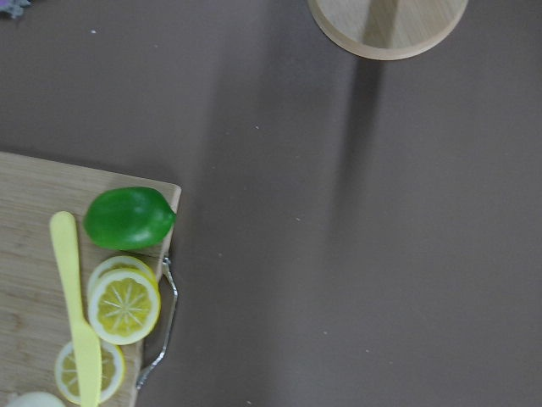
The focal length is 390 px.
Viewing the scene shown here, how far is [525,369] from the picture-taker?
33.0cm

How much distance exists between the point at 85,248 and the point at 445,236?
12.24 inches

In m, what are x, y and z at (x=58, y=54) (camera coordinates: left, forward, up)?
(0.200, 0.366, 0.138)

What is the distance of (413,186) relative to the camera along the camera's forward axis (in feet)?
1.132

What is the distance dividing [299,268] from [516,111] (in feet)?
0.781

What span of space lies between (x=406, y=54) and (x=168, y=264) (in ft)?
0.919

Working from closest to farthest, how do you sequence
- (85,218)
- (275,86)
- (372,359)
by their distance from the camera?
(85,218), (372,359), (275,86)

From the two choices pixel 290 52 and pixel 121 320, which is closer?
pixel 121 320

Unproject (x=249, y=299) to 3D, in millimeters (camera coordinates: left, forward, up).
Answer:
(20, 342, -85)

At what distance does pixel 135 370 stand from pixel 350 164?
0.833 feet

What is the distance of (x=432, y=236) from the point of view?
34.1cm

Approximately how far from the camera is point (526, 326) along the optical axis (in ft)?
1.090

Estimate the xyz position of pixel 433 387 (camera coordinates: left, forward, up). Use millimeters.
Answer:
(-136, 331, -157)

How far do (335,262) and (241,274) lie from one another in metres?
0.083

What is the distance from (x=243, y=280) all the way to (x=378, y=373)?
139 millimetres

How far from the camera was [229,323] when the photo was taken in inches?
13.42

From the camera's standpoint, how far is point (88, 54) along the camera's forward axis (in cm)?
36.5

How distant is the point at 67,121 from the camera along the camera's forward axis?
1.187 feet

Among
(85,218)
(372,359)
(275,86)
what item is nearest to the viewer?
(85,218)

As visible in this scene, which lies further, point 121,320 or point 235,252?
point 235,252

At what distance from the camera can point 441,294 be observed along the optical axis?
33.7 cm

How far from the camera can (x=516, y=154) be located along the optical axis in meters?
0.344
